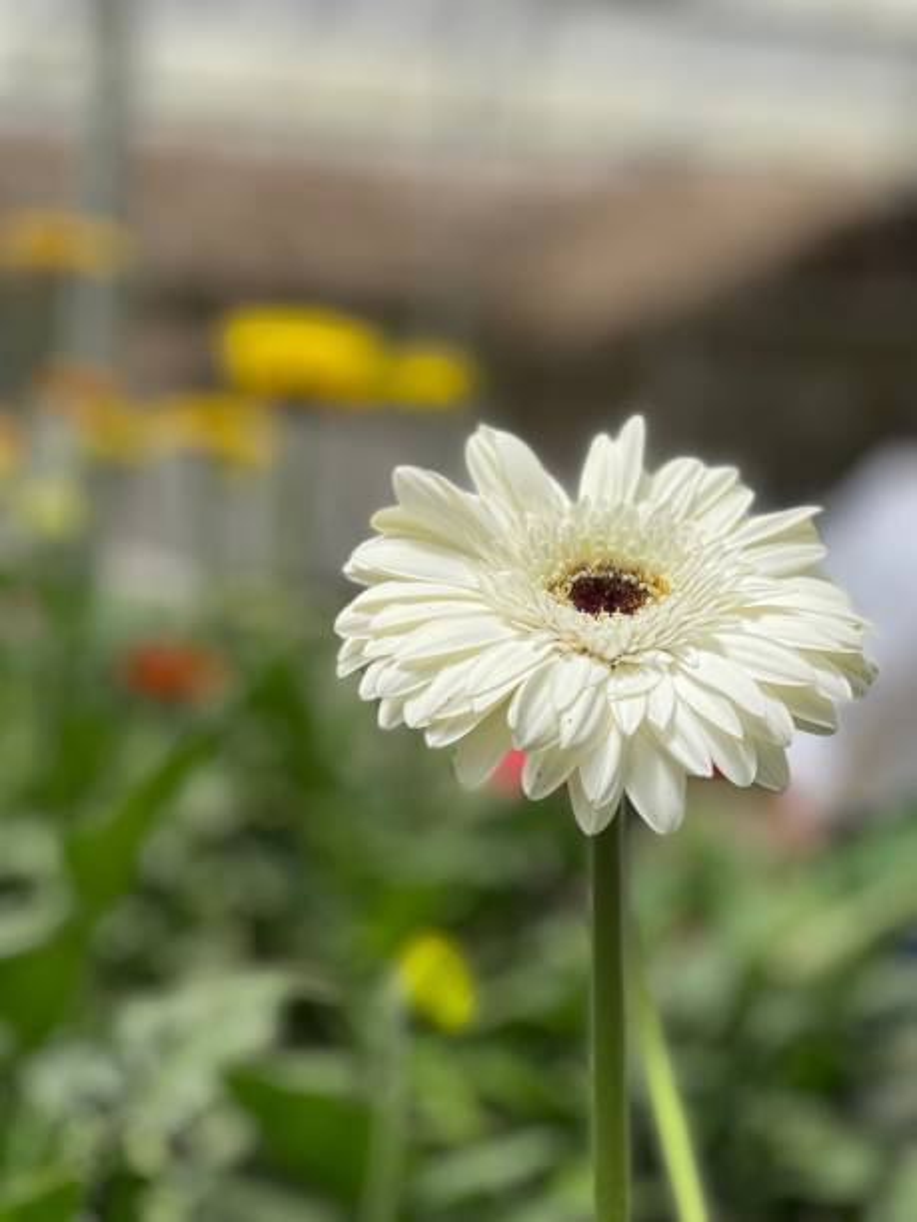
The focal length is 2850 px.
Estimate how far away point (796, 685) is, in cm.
52.9
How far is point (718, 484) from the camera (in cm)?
58.5
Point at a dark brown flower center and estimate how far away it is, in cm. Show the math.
Pixel: (608, 590)
Edge pixels: (554, 590), (666, 592)
Apparent size = √((666 − 554)² + (592 − 590)²) = 112 px
Physical size ≈ 2.2 cm
Distance from the camera = focal length × physical size ÷ apparent size = 2850 × 2.2 ÷ 112 = 56.0 cm
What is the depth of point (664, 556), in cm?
56.7
